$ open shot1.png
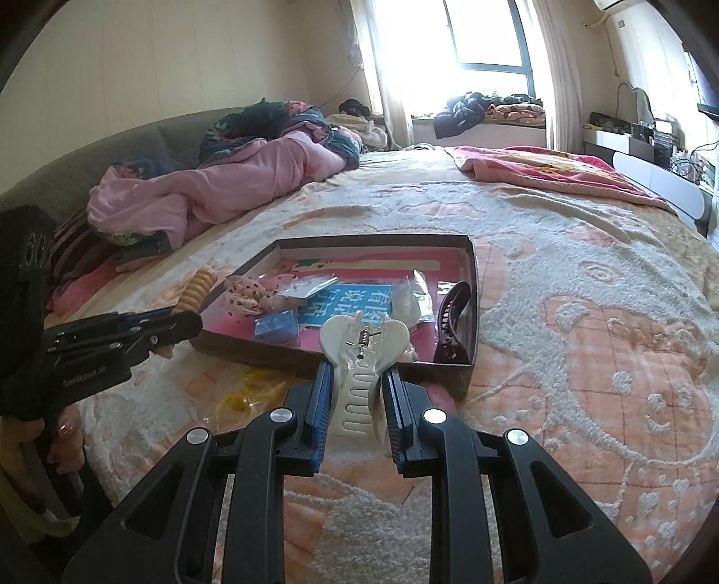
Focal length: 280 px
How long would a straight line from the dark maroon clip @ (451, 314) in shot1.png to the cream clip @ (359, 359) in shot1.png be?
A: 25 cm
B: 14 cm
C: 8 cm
B

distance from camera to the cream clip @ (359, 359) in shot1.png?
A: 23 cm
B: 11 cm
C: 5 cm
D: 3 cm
B

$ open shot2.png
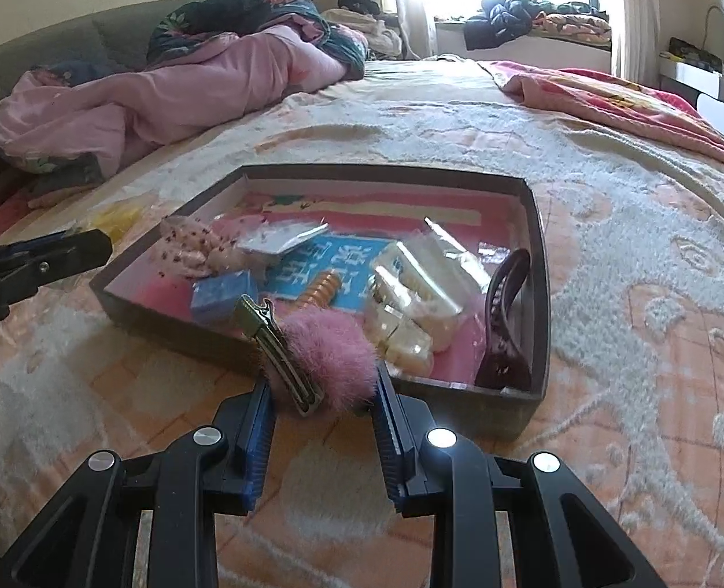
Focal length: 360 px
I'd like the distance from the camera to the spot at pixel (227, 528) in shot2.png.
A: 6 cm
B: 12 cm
B

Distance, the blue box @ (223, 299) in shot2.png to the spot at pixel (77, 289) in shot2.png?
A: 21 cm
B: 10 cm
A

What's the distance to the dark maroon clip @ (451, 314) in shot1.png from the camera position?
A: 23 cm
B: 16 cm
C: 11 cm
A

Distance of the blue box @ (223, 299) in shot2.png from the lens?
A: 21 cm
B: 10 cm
A

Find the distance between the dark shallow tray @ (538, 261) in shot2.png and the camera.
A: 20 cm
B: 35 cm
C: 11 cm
A

